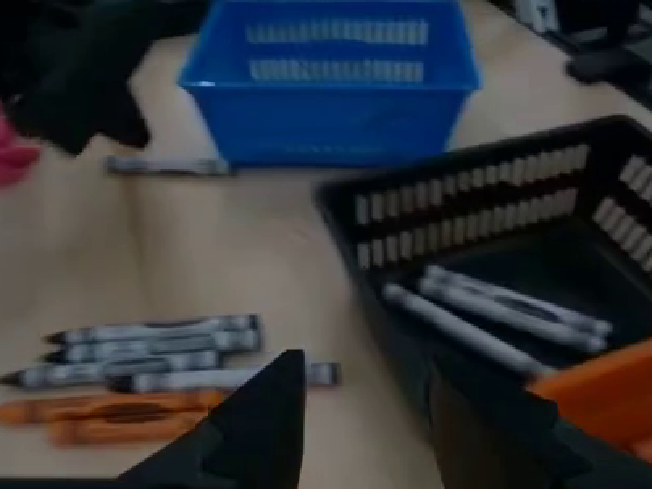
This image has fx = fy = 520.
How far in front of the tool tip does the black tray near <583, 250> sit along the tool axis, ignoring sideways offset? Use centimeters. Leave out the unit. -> 14.8
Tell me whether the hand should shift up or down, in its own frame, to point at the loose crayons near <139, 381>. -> down
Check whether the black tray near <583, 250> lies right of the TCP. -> yep
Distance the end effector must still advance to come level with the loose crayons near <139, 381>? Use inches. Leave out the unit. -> 3.3
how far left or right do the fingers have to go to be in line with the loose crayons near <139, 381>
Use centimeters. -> left 8.5
